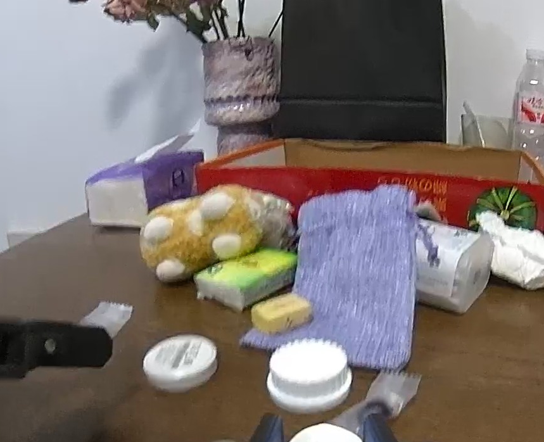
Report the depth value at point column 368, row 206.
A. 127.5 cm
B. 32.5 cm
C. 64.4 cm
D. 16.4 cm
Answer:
B. 32.5 cm
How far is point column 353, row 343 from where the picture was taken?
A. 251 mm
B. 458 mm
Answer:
A. 251 mm
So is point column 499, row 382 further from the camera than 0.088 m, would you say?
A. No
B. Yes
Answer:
B. Yes
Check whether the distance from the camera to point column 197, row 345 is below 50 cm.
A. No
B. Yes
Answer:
B. Yes
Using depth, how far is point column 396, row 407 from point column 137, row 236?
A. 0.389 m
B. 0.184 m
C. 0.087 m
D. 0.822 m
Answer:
A. 0.389 m
